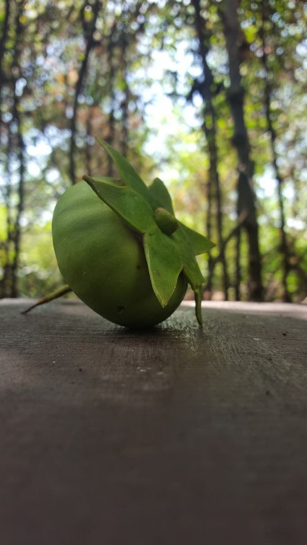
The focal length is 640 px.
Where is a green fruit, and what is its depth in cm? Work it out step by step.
Location: (126, 247)
Opposite edges: (80, 184), (199, 322)
Span in pixels = √((199 − 80)² + (322 − 184)²) = 182 px
Actual span ≈ 5.8 cm
Distance = focal length × actual span / span in pixels = 640 × 5.8 / 182 = 20.4 cm
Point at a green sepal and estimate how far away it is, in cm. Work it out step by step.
Location: (190, 267)
Opposite edges: (179, 224), (201, 324)
Span in pixels = √((201 − 179)² + (324 − 224)²) = 102 px
Actual span ≈ 3.4 cm
Distance = focal length × actual span / span in pixels = 640 × 3.4 / 102 = 21.3 cm
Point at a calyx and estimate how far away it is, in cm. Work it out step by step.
Location: (155, 228)
Opposite edges: (97, 138), (201, 324)
Span in pixels = √((201 − 97)² + (324 − 138)²) = 213 px
Actual span ≈ 6.8 cm
Distance = focal length × actual span / span in pixels = 640 × 6.8 / 213 = 20.4 cm
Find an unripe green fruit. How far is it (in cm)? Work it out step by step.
Location: (106, 261)
Opposite edges: (59, 197), (154, 324)
Span in pixels = √((154 − 59)² + (324 − 197)²) = 159 px
Actual span ≈ 5.0 cm
Distance = focal length × actual span / span in pixels = 640 × 5.0 / 159 = 20.1 cm
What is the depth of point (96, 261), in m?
0.20
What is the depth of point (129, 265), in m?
0.20
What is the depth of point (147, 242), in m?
0.20
